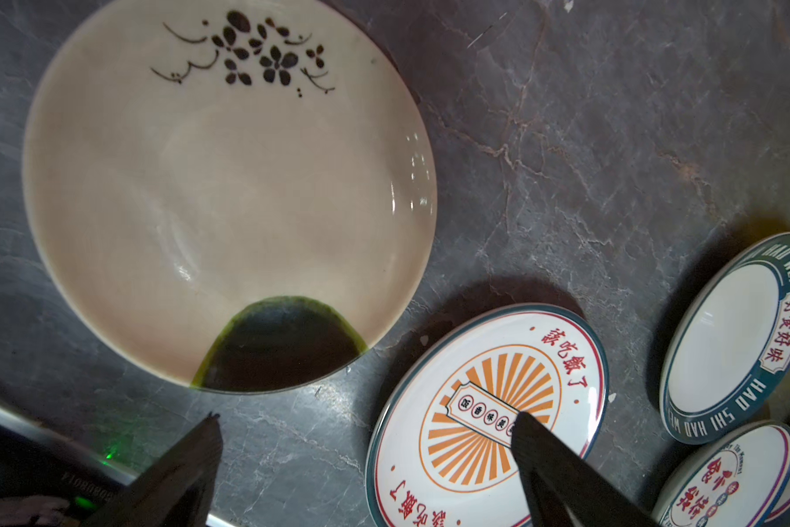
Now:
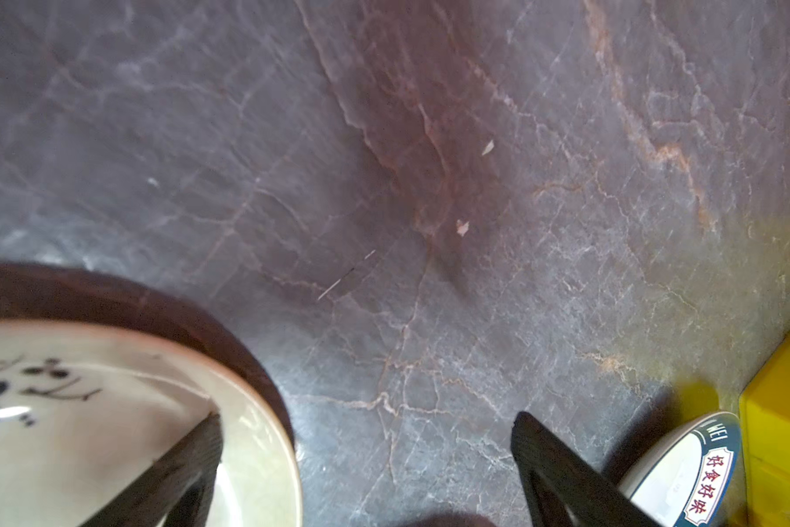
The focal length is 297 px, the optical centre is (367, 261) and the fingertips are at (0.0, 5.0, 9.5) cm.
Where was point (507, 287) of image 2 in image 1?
[600, 68]
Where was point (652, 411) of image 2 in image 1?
[727, 239]
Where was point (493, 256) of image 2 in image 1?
[590, 35]
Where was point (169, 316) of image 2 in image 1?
[381, 40]
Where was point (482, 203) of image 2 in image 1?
out of view
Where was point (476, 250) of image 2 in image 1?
[577, 27]
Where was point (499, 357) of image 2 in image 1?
[592, 136]
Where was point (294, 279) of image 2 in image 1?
[454, 27]
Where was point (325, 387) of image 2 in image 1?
[467, 126]
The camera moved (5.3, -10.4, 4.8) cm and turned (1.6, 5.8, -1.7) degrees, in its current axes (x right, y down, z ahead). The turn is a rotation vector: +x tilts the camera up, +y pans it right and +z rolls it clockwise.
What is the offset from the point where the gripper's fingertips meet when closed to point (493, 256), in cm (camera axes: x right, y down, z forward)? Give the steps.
In image 1: (590, 35)
Lens distortion: small, but non-square pixels can throw off triangulation
Estimated depth ≈ 12.6 cm
Right of the camera = (x − centre x) × depth / focal length = (493 − 367) × 12.6 / 297 = 5.3 cm
Down from the camera = (y − centre y) × depth / focal length = (256 − 261) × 12.6 / 297 = -0.2 cm
From the fingertips = (right, down, depth) − fingertips = (5.3, -0.2, 12.6) − (0.0, 5.0, 9.5) = (5.3, -5.2, 3.1) cm
Would the fingertips close on that exact spot? no
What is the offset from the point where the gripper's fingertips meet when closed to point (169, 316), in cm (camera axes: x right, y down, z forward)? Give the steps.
In image 1: (381, 40)
Lens distortion: small, but non-square pixels can throw off triangulation
Estimated depth ≈ 8.7 cm
Right of the camera = (x − centre x) × depth / focal length = (169 − 367) × 8.7 / 297 = -5.8 cm
Down from the camera = (y − centre y) × depth / focal length = (316 − 261) × 8.7 / 297 = 1.6 cm
From the fingertips = (right, down, depth) − fingertips = (-5.8, 1.6, 8.7) − (0.0, 5.0, 9.5) = (-5.8, -3.4, -0.8) cm
Would the fingertips close on that exact spot? no
